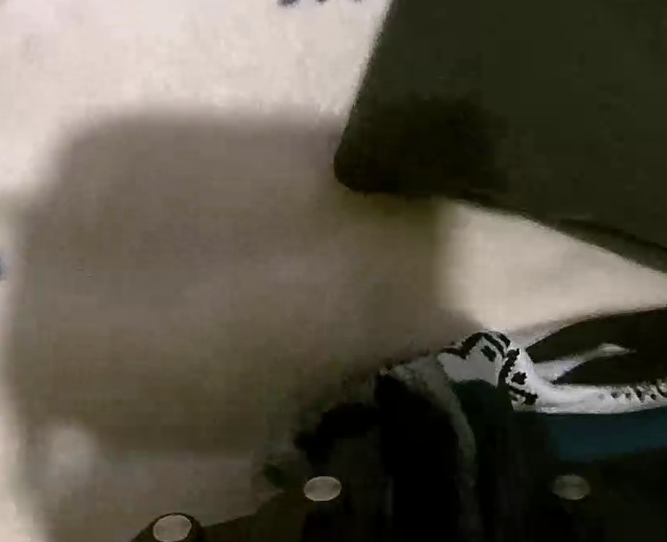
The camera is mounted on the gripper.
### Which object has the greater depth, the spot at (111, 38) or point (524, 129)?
point (524, 129)

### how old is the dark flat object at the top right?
can't tell from a photo

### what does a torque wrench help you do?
it lets you tighten a bolt to a set torque.

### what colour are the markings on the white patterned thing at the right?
the markings on it are black.

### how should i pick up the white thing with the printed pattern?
gently, without squeezing too hard

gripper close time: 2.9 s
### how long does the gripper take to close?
2.9 s

